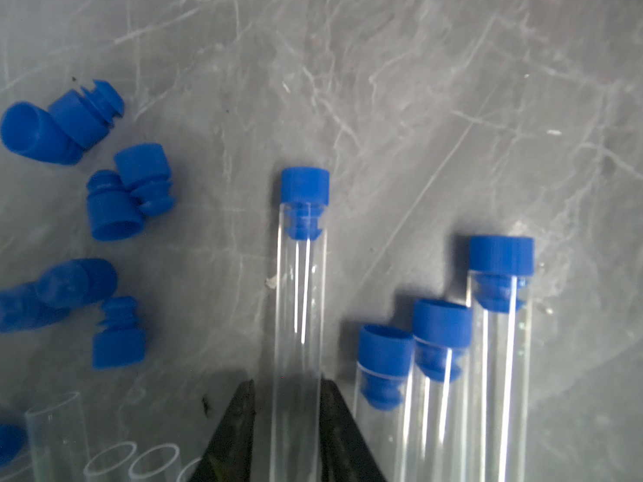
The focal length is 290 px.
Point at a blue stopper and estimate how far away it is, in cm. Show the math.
Location: (115, 219)
Endpoints: (87, 209), (133, 201)
Size in the image = √((133 - 87)² + (209 - 201)²) = 47 px
True size ≈ 1.5 cm
Depth = focal length × true size / size in the image = 290 × 1.5 / 47 = 9.3 cm
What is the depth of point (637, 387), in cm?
8.7
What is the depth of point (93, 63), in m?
0.111
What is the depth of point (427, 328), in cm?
8.3
